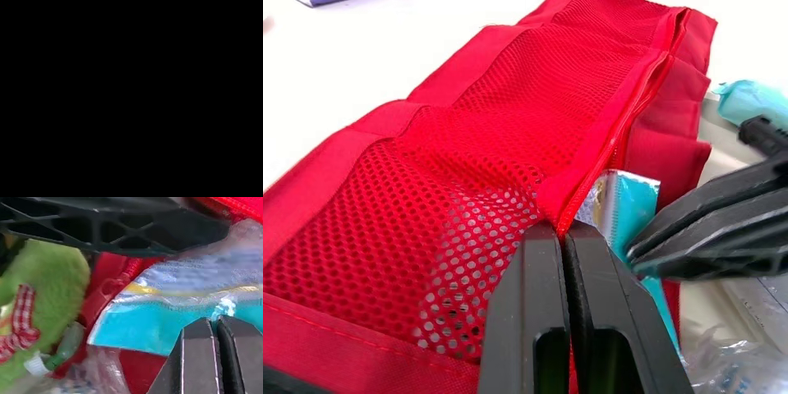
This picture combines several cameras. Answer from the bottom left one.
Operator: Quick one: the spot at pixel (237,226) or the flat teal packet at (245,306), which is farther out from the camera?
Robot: The spot at pixel (237,226).
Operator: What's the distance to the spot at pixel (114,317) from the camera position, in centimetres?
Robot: About 11.5 cm.
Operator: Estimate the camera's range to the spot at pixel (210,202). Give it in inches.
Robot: About 4.4 in.
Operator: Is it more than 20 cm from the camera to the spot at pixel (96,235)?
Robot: No.
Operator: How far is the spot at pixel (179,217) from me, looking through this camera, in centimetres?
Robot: About 10.6 cm.
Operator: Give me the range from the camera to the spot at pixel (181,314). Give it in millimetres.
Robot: About 105 mm.
